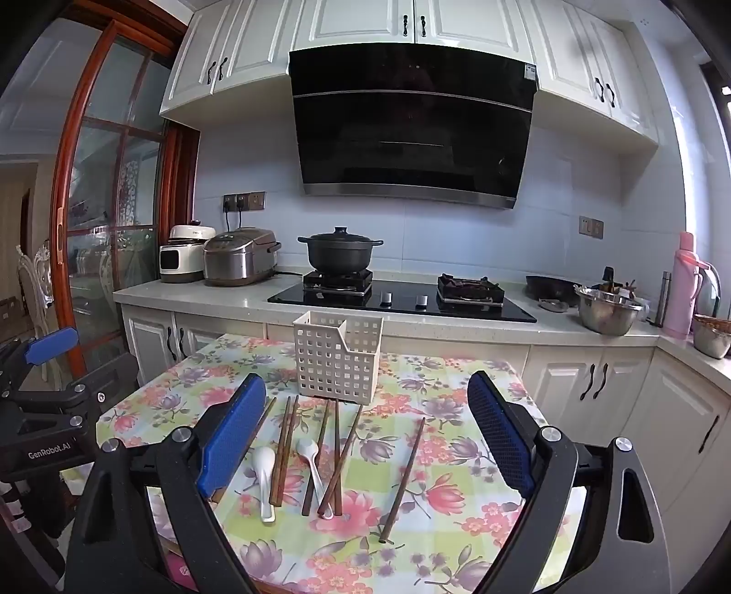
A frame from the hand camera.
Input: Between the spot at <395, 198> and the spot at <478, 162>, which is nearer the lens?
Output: spot at <478, 162>
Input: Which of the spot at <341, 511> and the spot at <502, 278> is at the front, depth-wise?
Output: spot at <341, 511>
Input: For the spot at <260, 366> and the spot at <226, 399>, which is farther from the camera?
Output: spot at <260, 366>
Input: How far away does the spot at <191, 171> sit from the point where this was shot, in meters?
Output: 1.227
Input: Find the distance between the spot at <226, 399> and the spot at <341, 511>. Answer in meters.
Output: 0.315
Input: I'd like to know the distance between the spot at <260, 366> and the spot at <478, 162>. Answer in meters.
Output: 1.009
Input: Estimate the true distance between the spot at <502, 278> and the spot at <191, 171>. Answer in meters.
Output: 1.717
